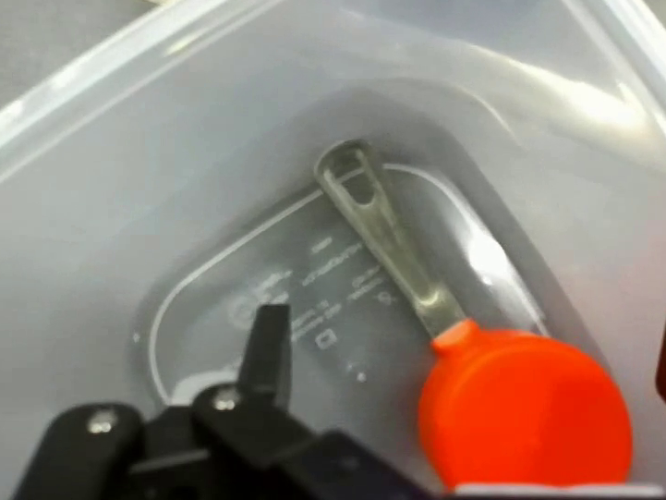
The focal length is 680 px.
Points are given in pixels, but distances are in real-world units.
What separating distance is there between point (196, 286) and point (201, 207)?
0.025 meters

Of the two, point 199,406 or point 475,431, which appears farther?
point 475,431

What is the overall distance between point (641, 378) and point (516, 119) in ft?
0.292

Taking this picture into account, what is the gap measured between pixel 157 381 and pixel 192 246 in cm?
4.4

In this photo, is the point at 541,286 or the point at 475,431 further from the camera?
the point at 541,286

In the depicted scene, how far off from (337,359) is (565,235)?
0.081 metres

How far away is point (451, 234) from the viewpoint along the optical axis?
21.2cm

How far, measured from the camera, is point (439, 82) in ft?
0.698

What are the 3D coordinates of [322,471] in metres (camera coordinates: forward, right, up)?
(0.088, -0.001, -0.029)

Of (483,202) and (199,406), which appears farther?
(483,202)

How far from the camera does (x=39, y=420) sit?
0.206 meters

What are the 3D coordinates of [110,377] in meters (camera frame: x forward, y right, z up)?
(0.214, -0.070, -0.040)

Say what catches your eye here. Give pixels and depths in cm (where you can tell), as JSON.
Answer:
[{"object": "clear plastic tub", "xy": [38, 228]}, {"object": "red utensil", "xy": [526, 410], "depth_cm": 18.1}]

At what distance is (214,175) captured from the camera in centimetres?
21.2

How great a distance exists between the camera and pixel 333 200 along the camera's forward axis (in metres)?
0.210

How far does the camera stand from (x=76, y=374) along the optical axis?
211mm

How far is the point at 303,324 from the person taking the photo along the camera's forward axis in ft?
0.699

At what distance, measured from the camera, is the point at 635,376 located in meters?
0.207
